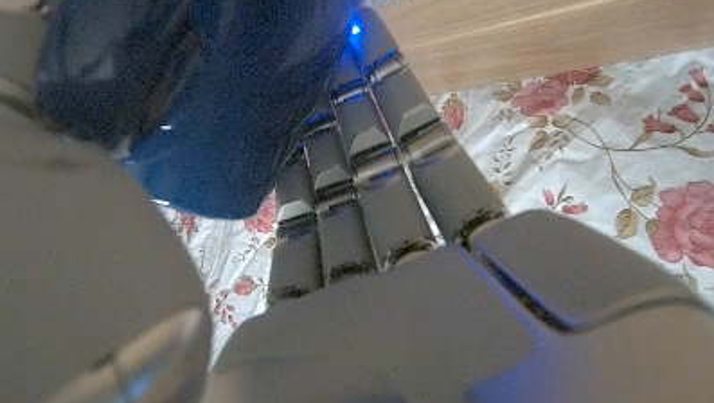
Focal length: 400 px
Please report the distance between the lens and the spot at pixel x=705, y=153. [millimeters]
434 millimeters
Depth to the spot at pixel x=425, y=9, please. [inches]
13.5 inches
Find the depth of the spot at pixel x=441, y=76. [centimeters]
50.1 centimeters
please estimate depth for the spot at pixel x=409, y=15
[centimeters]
35.0 centimeters
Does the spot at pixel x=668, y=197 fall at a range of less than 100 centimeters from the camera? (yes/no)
yes
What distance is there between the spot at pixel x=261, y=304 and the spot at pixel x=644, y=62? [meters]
0.627 meters
